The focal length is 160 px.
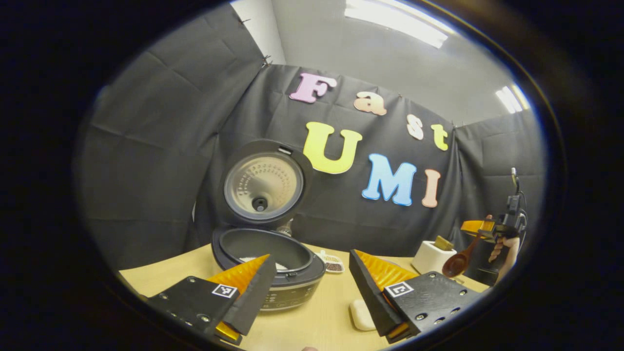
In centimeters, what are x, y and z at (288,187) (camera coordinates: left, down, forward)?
(6.4, 2.8, 42.3)

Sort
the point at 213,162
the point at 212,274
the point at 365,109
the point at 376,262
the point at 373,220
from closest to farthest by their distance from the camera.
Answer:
1. the point at 376,262
2. the point at 212,274
3. the point at 213,162
4. the point at 373,220
5. the point at 365,109

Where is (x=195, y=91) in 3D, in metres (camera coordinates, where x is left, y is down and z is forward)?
(0.614, -0.522, 0.520)

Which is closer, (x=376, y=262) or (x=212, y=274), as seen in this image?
(x=376, y=262)

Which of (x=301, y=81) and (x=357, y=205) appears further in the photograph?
(x=301, y=81)

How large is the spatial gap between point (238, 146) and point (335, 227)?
78.8 cm

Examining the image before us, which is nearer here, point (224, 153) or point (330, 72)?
point (224, 153)

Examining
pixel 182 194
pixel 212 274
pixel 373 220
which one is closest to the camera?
pixel 212 274

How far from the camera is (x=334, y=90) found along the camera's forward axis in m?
1.04

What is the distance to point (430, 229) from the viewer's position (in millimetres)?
892

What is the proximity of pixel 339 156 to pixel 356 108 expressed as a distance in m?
0.47

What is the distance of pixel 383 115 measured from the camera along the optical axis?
3.310 ft

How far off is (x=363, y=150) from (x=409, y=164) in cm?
37.2

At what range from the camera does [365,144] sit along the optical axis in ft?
3.11

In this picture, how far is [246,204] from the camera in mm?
373

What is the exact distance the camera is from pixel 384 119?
3.265ft

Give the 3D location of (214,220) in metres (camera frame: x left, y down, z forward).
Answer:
(0.555, 0.271, 0.740)

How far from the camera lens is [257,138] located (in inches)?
34.15

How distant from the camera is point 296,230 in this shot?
83.6 centimetres

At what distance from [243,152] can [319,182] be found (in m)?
0.61

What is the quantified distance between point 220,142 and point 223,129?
10.6 centimetres

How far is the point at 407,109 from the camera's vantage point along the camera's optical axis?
3.395 ft

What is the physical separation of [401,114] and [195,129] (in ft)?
4.71
